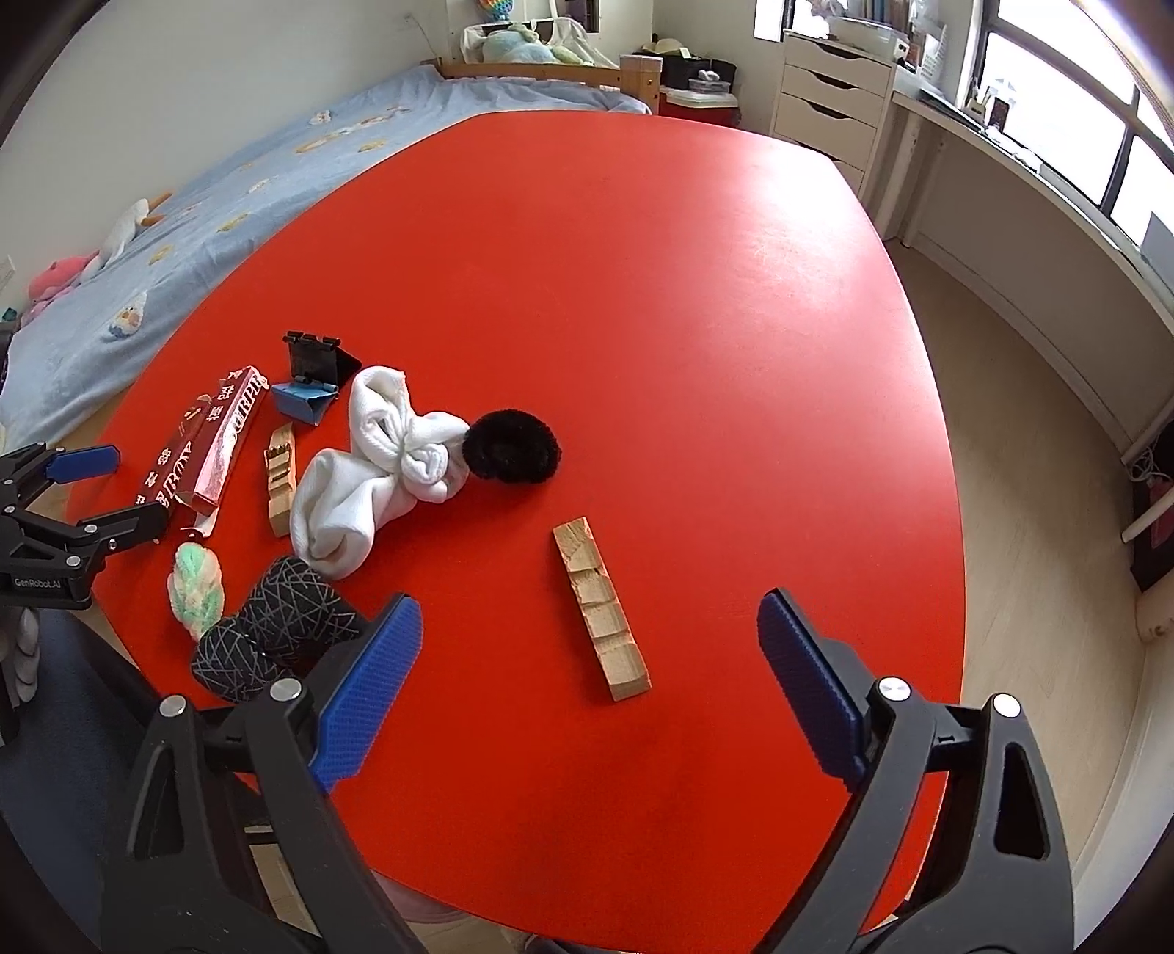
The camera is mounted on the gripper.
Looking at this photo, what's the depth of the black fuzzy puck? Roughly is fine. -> approx. 6 inches
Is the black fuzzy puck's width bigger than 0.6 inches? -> yep
